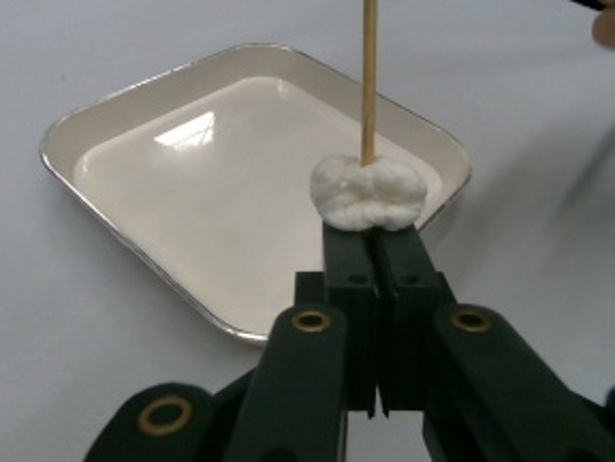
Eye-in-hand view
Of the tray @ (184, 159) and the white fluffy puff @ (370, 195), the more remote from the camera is the tray.
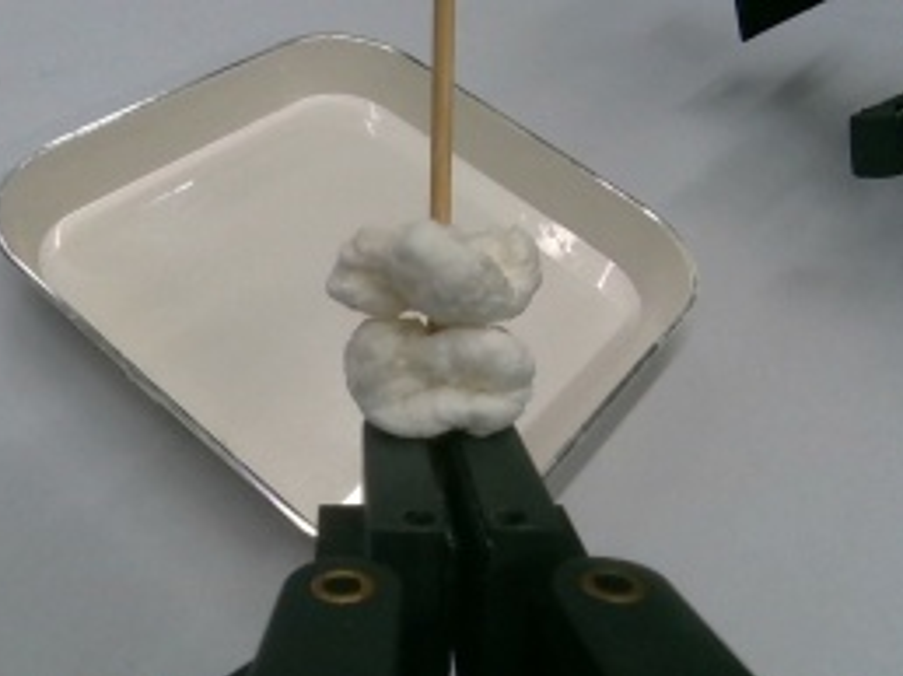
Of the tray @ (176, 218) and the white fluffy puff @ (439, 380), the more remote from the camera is the tray.
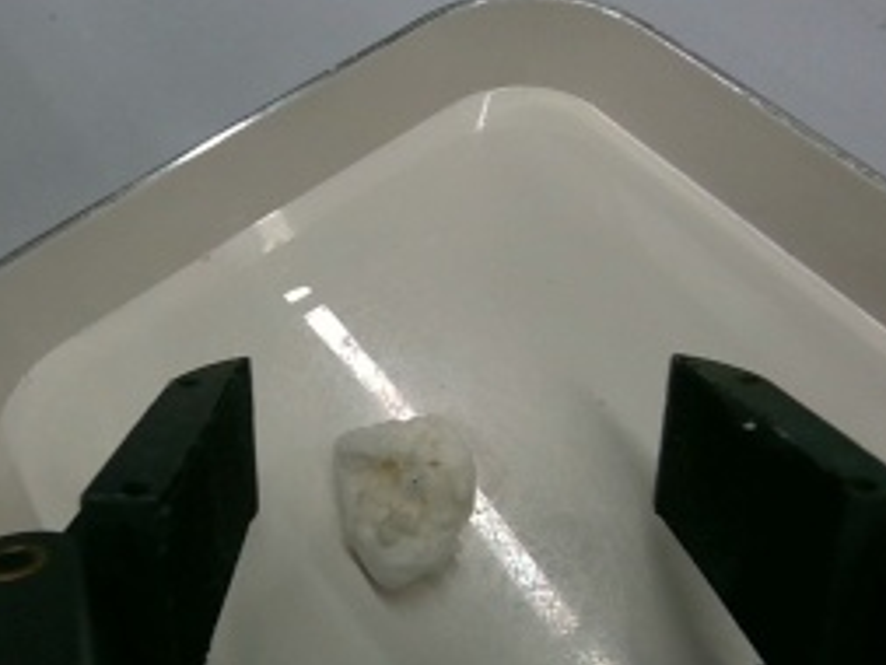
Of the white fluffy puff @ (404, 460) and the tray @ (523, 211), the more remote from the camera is the tray.
